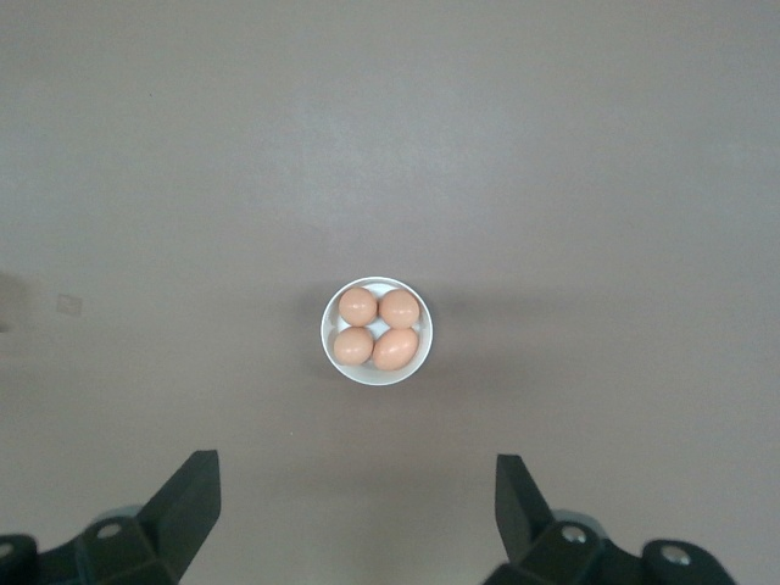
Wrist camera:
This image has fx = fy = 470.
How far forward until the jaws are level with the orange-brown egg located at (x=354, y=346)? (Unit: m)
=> approx. 0.332 metres
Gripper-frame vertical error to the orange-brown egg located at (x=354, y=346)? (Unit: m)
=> 0.034 metres down
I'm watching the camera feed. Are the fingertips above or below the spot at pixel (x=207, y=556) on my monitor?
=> above
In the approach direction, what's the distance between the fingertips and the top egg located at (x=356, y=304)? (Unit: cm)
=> approx. 33.3 centimetres
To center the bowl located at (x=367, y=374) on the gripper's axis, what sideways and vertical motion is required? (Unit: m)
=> 0.014 metres to the left and 0.069 metres down
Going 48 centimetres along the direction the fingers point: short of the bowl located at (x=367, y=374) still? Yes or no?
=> no
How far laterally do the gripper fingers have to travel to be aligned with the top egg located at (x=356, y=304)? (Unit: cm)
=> 2.4 centimetres to the left
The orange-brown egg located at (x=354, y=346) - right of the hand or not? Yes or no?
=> no
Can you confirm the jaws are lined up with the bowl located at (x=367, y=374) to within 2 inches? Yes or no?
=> no
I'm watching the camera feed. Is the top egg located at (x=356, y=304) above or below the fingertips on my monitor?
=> above
